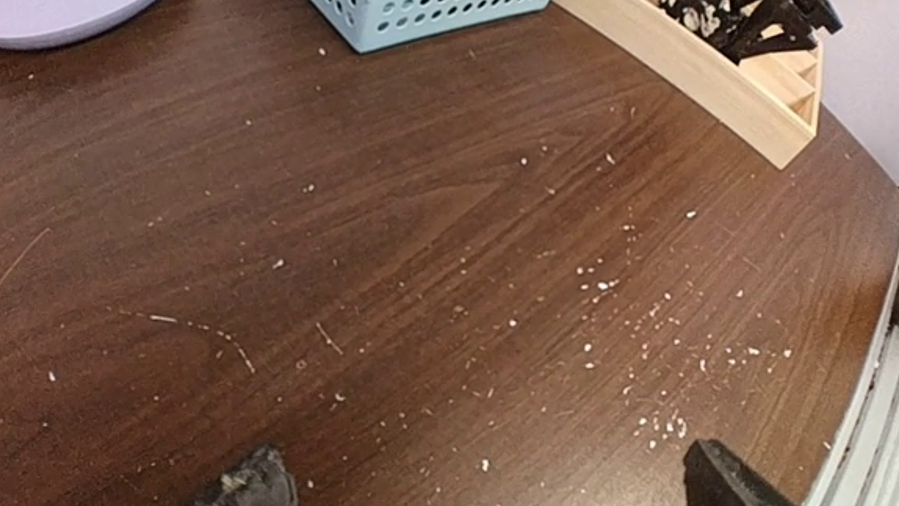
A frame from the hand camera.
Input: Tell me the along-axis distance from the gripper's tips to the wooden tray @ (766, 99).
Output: around 13.1 in
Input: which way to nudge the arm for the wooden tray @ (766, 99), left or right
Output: right
